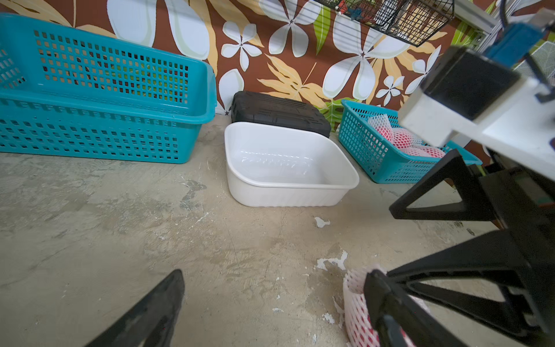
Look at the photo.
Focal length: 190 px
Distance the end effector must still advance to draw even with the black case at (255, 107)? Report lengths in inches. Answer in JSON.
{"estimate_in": 15.3}
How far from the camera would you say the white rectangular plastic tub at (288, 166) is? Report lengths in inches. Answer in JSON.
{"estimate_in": 16.7}
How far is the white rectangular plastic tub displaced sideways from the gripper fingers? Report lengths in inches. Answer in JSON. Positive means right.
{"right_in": 1.0}
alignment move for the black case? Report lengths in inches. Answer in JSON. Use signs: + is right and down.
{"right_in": -1.8, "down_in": -0.4}
